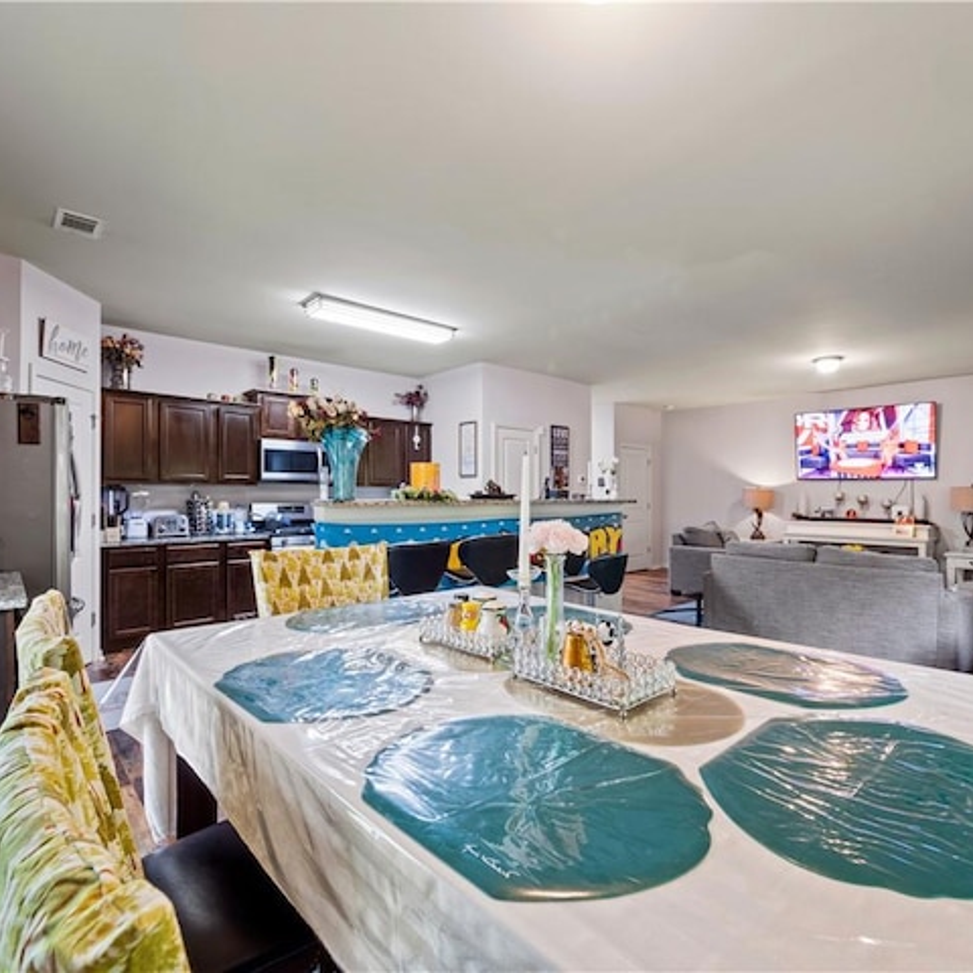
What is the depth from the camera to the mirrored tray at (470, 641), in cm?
155.6
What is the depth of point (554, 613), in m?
1.36
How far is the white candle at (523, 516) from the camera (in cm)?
149.9
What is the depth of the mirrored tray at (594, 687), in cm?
122.7
